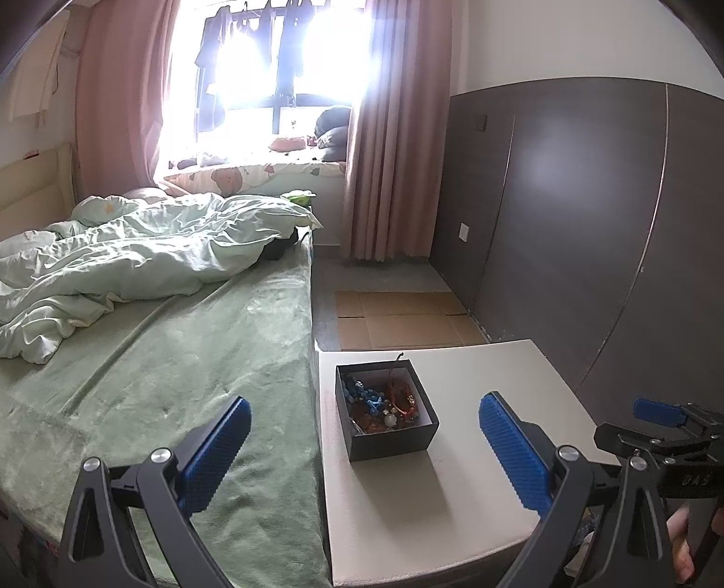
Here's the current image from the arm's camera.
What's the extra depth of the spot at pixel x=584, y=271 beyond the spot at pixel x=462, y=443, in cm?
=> about 36.9 cm
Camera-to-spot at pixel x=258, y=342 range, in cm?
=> about 49.9 cm
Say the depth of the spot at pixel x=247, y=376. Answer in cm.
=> about 41.8 cm
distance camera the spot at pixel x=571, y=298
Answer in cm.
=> about 76.8 cm
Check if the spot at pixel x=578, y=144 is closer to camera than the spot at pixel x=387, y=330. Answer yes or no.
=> yes
